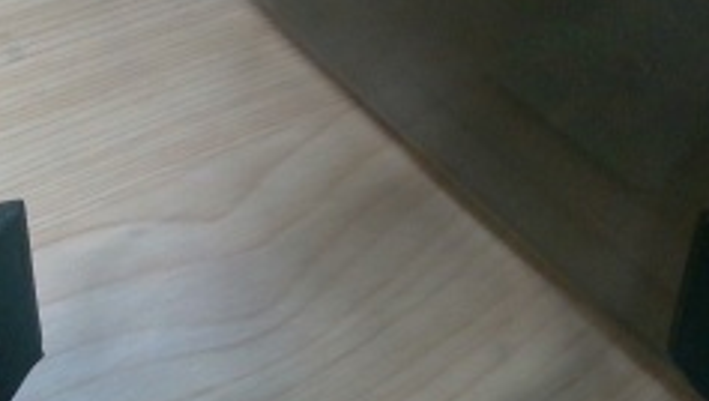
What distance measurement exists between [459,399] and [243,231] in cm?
5.8

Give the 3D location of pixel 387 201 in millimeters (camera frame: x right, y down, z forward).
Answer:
(7, 0, 152)

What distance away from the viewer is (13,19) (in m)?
0.17

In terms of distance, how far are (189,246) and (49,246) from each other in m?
0.03

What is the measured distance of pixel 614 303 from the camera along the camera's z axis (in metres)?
0.14

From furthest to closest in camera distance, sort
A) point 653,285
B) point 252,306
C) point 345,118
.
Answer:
point 345,118
point 252,306
point 653,285

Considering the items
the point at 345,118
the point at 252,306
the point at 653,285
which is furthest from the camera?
the point at 345,118

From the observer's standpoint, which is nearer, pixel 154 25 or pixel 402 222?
pixel 402 222

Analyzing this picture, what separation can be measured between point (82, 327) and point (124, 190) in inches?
1.33

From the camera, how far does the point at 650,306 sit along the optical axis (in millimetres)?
116

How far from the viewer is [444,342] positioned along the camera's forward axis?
0.14 m

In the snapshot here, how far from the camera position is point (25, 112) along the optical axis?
15.5 cm

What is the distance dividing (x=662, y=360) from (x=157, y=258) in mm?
107

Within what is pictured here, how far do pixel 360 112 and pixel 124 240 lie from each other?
66 millimetres

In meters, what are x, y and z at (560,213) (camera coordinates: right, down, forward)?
(0.037, 0.002, 0.121)

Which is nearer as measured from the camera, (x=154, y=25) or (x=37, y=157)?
(x=37, y=157)

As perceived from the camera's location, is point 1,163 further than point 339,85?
No

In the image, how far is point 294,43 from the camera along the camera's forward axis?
6.84 inches

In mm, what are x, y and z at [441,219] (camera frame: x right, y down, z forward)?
(19, 4, 151)

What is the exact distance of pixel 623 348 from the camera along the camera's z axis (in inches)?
5.48

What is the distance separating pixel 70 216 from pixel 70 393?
40 mm

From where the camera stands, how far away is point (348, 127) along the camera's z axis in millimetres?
163

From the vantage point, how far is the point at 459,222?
0.15 meters
